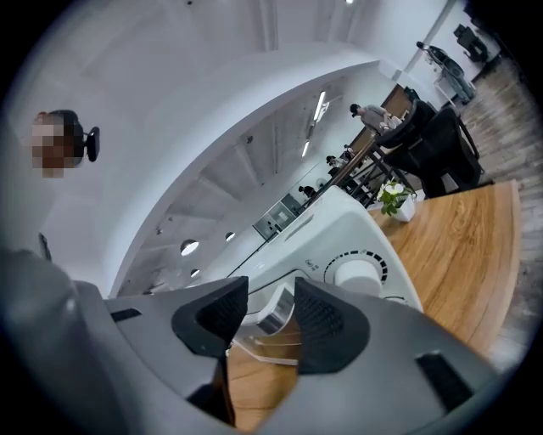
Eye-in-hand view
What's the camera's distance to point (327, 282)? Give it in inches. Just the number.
4.2
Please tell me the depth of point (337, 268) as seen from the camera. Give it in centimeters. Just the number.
9.9
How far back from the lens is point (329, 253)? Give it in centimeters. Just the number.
10.0
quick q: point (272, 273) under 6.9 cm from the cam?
No
